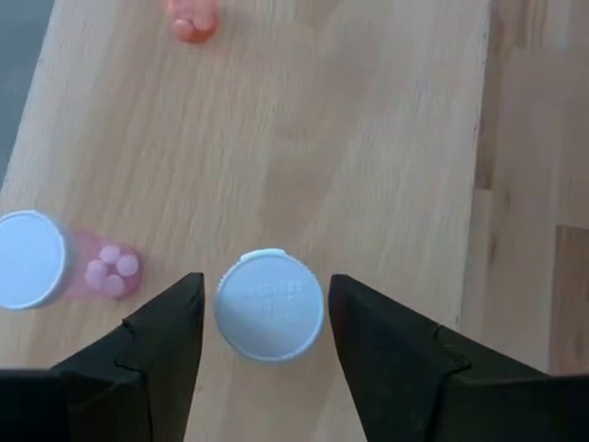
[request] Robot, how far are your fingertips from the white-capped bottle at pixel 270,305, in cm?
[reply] about 1.8cm
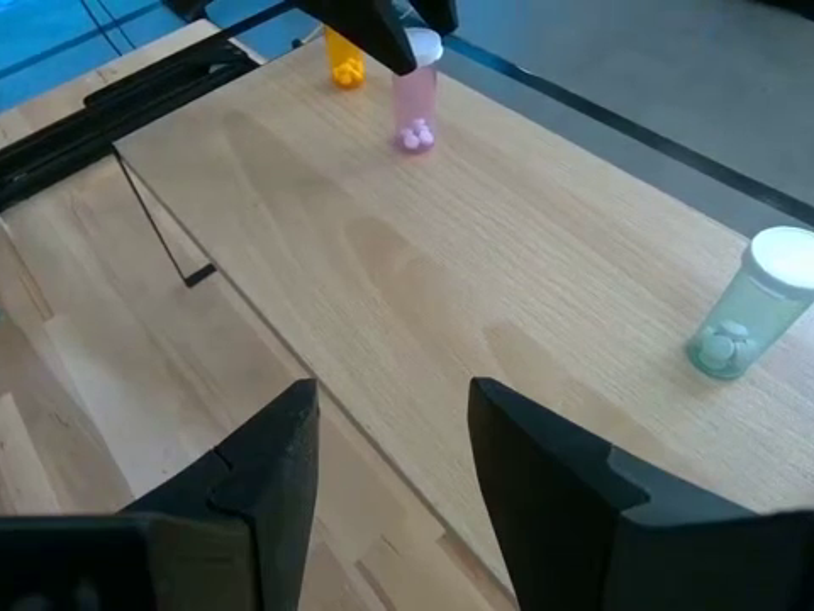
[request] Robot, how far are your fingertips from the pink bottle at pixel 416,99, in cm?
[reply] about 23.6cm
